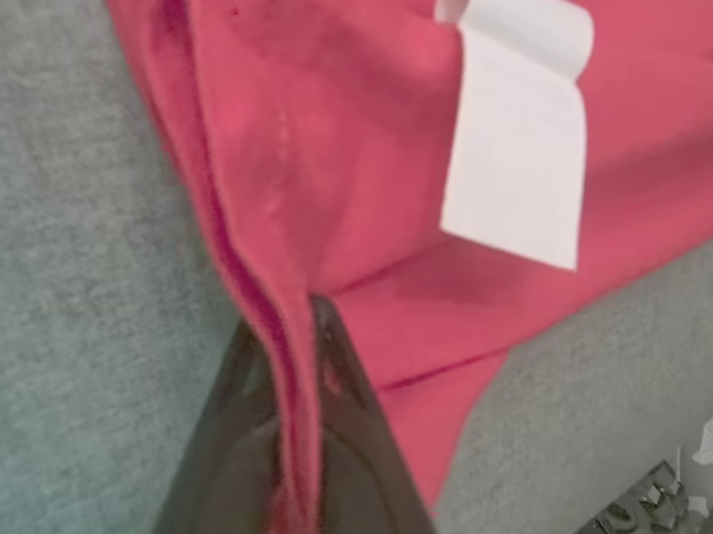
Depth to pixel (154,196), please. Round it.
Approx. 4 inches
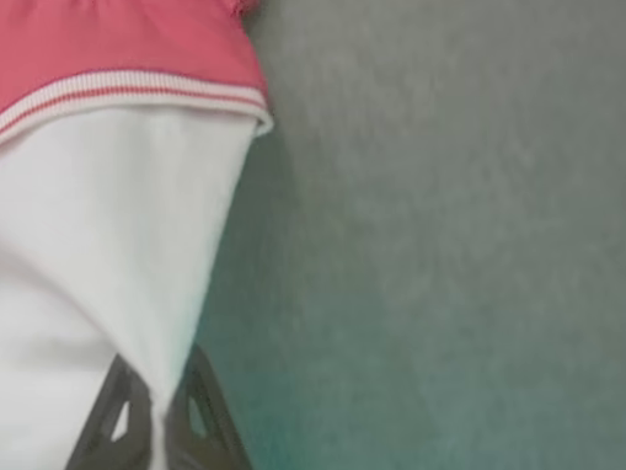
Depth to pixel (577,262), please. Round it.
Approx. 6 inches
